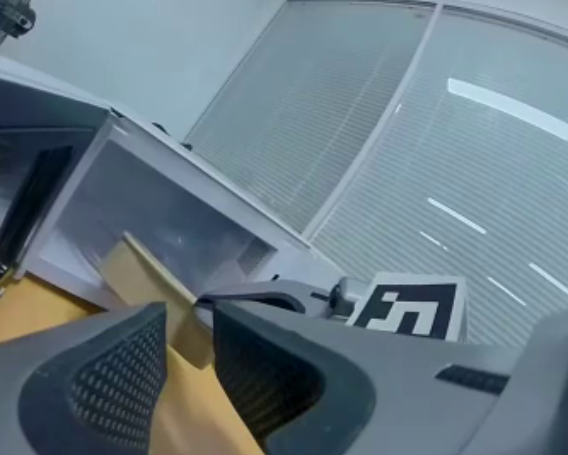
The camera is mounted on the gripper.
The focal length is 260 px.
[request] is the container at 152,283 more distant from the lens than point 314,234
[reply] nope
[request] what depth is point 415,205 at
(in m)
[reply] 0.967 m
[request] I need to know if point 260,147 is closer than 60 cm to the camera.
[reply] nope
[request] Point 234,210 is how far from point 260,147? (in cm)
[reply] 107.6 cm
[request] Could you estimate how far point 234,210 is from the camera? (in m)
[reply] 0.319 m
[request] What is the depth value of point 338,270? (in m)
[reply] 0.426 m
